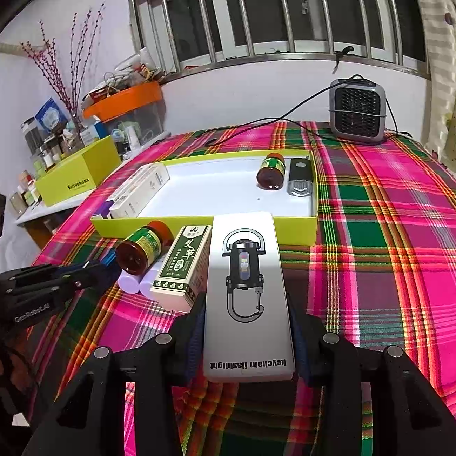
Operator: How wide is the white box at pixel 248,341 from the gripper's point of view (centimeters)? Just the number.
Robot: 4.1
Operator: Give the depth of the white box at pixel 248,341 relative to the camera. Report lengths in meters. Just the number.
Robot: 0.093
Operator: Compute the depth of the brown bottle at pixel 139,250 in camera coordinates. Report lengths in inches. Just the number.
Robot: 6.3
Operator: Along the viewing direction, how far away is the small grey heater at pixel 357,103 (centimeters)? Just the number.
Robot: 32.7
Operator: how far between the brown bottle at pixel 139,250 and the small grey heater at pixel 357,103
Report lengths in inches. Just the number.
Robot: 17.5
